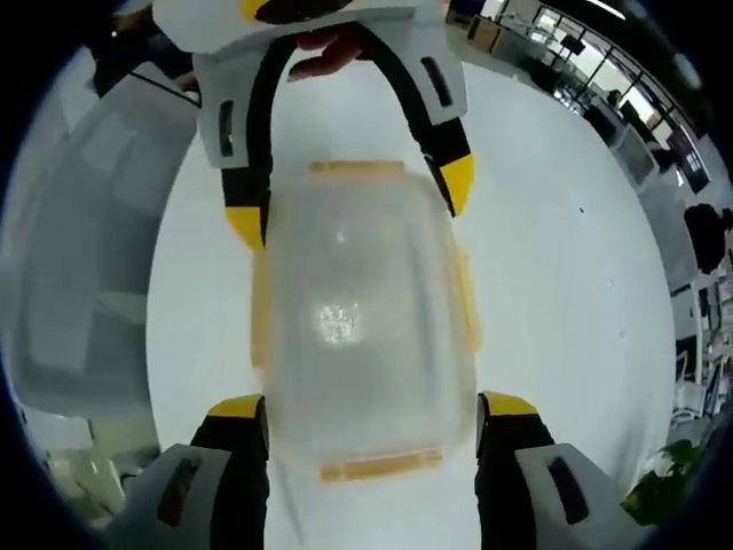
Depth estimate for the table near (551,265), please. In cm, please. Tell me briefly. 22 cm, roughly.
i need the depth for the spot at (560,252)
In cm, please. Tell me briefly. About 23 cm from the camera.
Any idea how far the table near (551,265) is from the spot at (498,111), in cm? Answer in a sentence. My estimate is 31 cm.
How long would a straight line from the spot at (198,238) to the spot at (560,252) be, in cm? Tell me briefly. Around 41 cm.
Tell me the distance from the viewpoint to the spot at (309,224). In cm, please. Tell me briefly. Roughly 17 cm from the viewpoint.
